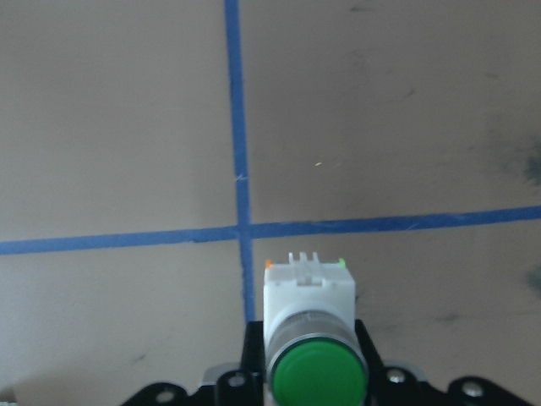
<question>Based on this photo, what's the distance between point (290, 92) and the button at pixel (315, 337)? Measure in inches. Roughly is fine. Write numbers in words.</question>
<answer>Eight inches</answer>
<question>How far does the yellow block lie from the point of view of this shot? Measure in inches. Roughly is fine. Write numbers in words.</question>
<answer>Not in frame</answer>
